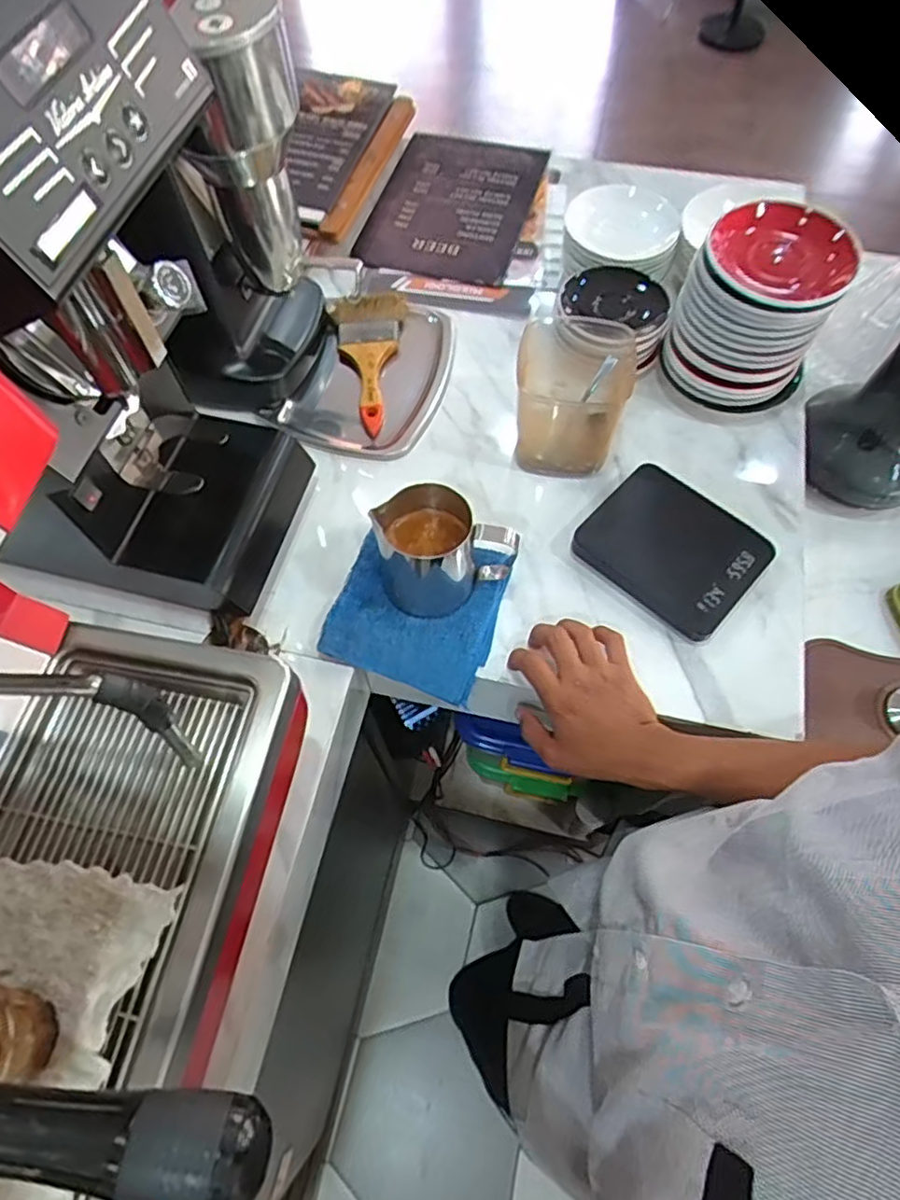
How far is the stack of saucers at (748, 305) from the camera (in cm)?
66.2
